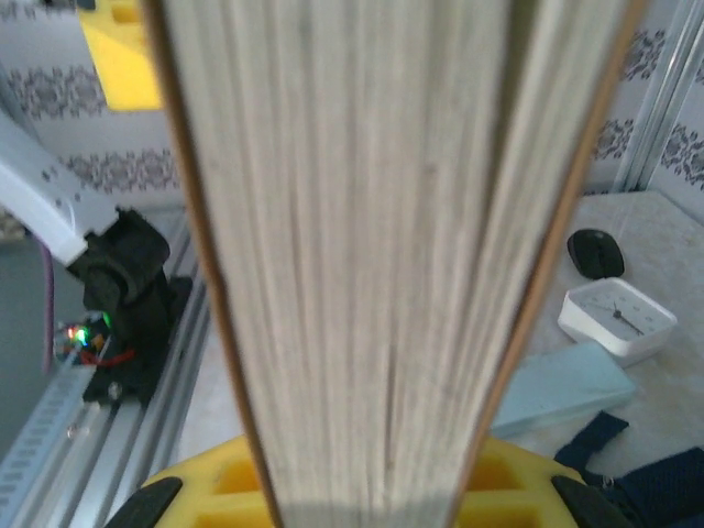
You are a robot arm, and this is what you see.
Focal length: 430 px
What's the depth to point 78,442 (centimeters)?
40.9 cm
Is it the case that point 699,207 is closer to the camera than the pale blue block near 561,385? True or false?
false
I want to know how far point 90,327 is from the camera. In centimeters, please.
50.9 cm
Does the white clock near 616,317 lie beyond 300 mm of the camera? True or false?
true
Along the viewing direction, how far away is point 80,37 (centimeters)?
60.5 cm
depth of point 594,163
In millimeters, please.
764 mm
